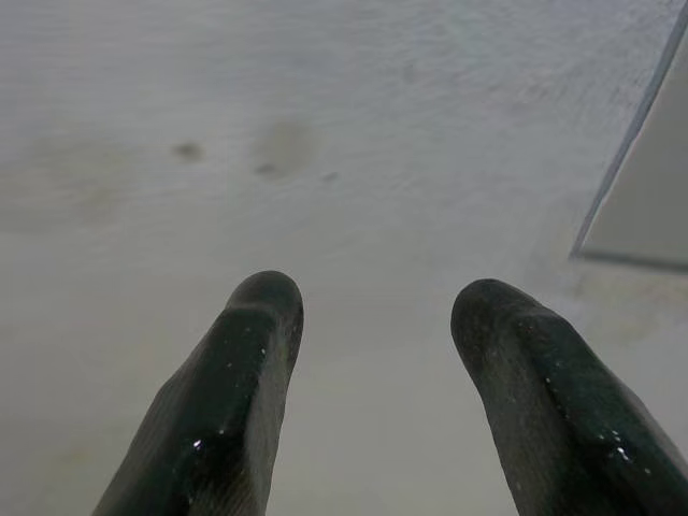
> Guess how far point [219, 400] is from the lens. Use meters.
0.059 m.
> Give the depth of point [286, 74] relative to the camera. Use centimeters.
19.0 cm.
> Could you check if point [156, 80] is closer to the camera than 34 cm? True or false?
True.
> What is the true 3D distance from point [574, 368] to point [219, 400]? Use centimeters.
5.1 cm.
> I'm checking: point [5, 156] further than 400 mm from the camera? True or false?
False.
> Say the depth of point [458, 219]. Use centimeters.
22.7 cm.
